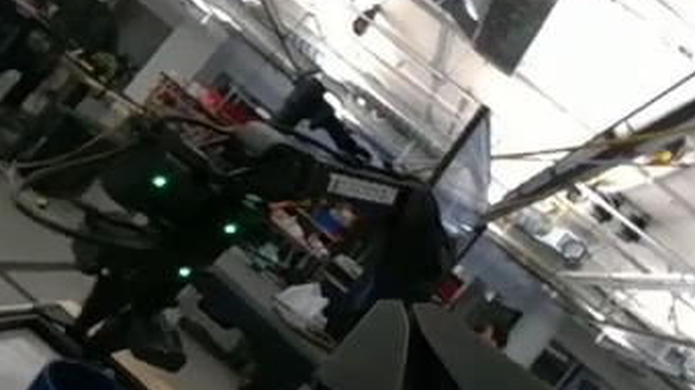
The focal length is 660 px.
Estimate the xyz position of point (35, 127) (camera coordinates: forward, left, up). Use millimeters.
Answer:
(4573, 2151, 464)

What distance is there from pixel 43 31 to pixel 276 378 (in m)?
4.24

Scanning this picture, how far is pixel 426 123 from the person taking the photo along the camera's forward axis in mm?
4989

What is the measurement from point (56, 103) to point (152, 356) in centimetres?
452.8

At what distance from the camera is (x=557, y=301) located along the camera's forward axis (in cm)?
483.8

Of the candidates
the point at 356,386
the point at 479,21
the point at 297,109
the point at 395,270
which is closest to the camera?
the point at 356,386

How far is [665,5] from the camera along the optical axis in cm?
334.2

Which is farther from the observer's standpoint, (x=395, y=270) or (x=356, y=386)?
(x=395, y=270)

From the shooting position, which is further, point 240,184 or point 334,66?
point 334,66

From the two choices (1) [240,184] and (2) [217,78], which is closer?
(1) [240,184]

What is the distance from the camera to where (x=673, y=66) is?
3586 mm

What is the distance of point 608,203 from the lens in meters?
4.88

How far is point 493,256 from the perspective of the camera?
496.0cm

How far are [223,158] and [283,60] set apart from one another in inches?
182.85

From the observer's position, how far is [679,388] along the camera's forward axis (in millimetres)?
4588

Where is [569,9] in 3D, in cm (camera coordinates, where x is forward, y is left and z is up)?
(385.3, -128.6, 107.6)

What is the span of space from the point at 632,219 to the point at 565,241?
50.8 centimetres

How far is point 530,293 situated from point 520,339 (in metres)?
0.35

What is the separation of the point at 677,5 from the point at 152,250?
3450 millimetres

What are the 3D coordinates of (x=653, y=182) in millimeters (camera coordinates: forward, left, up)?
(4840, -2244, 88)

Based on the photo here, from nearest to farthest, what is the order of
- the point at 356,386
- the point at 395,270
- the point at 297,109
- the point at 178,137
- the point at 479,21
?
the point at 356,386 < the point at 178,137 < the point at 395,270 < the point at 297,109 < the point at 479,21

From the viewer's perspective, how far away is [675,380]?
459.5 cm

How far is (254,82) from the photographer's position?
5.05 metres
